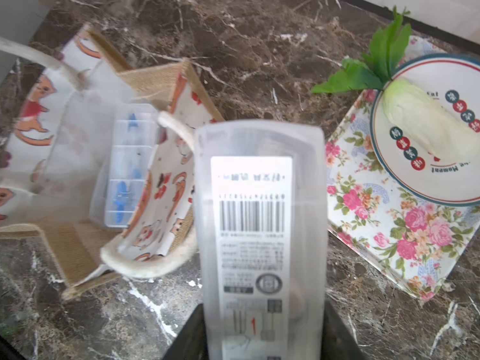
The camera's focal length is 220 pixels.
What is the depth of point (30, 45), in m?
0.412
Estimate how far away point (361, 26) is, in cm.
35.0
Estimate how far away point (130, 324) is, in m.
0.317
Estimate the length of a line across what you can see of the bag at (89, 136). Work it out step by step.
Real size ≈ 23.4 cm
Opposite edges: (89, 26), (89, 288)
Size in pixels = 288 − 26 = 262 px
